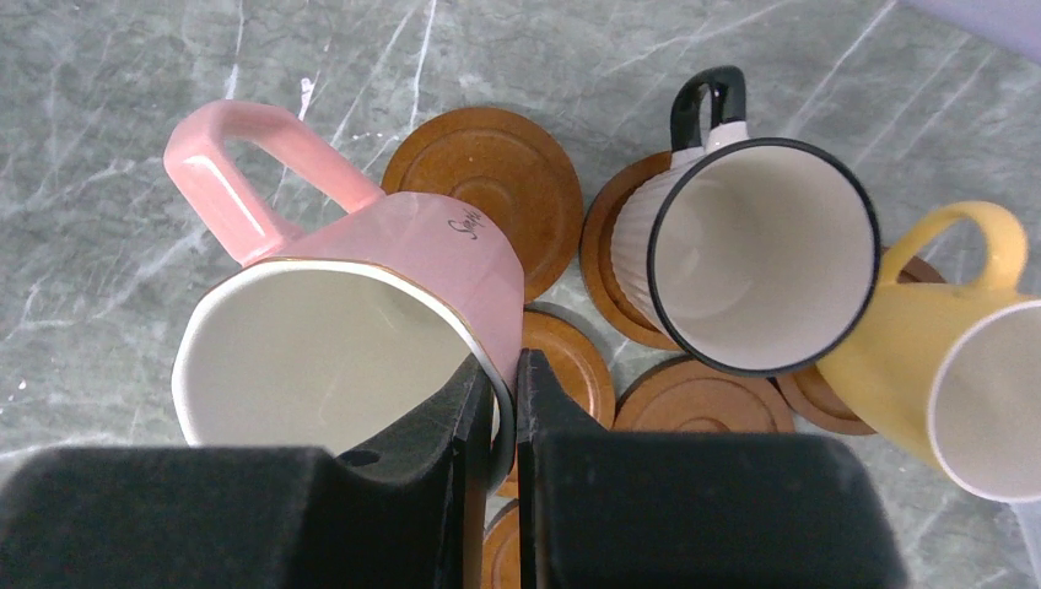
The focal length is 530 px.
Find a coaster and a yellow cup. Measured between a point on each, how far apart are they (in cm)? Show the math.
Coaster: pixel (479, 156), depth ~ 28.2 cm
Yellow cup: pixel (931, 371), depth ~ 20.1 cm
Difference in the image plane ~ 20.7 cm
Depth difference = 28.2 - 20.1 = 8.1 cm
Straight-line distance = sqrt(difference in the image plane**2 + depth difference**2) = sqrt(20.7**2 + 8.1**2) = 22.2 cm
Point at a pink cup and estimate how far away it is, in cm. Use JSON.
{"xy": [330, 336], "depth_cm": 17.2}
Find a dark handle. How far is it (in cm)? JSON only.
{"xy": [721, 80], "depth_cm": 19.8}
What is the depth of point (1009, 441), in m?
0.228
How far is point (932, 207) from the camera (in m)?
0.301
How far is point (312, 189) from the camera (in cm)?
29.2
